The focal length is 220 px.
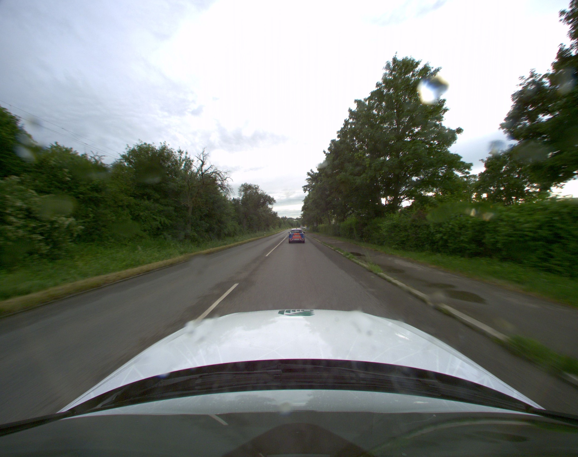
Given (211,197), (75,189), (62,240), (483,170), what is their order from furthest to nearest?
(483,170) > (211,197) > (75,189) > (62,240)

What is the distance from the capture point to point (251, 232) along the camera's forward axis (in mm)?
46137

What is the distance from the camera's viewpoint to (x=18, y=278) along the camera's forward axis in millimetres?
6897

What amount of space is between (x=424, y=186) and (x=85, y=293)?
2394cm

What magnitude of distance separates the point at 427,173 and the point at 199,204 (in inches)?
814

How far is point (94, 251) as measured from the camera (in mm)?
10806

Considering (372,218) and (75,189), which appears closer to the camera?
(75,189)

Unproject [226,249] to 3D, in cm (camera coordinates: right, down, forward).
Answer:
(-569, 185, 1842)

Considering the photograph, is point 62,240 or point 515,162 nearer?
point 62,240

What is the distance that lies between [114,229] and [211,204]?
10.8 meters

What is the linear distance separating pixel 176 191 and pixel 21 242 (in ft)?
43.7

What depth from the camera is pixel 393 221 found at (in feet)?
42.4

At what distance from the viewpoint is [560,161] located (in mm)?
10163

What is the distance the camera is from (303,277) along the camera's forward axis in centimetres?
666

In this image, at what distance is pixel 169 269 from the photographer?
9208 millimetres

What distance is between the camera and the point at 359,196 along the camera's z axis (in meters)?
18.7

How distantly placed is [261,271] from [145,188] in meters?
16.1

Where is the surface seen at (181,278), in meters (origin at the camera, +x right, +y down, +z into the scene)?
(-3.72, 1.67, 7.21)

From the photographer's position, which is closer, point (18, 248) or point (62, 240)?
point (18, 248)

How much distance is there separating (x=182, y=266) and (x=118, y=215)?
8714 millimetres

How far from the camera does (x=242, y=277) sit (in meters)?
6.88

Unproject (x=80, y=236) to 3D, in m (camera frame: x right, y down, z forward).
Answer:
(-11.78, 0.53, 12.01)

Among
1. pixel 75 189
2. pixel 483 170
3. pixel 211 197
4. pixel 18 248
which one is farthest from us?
pixel 483 170
